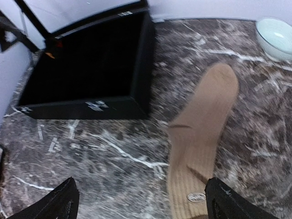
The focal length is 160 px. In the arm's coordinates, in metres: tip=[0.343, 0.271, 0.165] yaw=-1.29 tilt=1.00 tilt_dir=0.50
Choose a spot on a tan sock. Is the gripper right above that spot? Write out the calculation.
Tan sock: at (205, 132)
Where the gripper would land: (173, 189)
Gap right in the picture ≈ 0.058 m
Gap up in the picture ≈ 0.082 m
Picture right, in the arm's axes = (cos(yaw), sin(yaw)) = (cos(-1.29), sin(-1.29)) = (0.277, -0.961)
Picture up, in the arm's axes = (-sin(yaw), cos(yaw)) = (0.961, 0.277)
Move = gap right × picture right + gap up × picture up = 0.058 × (0.277, -0.961) + 0.082 × (0.961, 0.277) = (0.095, -0.033) m
Target = tip + move = (0.343, 0.271) + (0.095, -0.033) = (0.438, 0.238) m
Distance to move = √(0.095² + (-0.033)²) = 0.101 m
Lined up (within 0.02 m)? 0.101 ≥ 0.02, so no
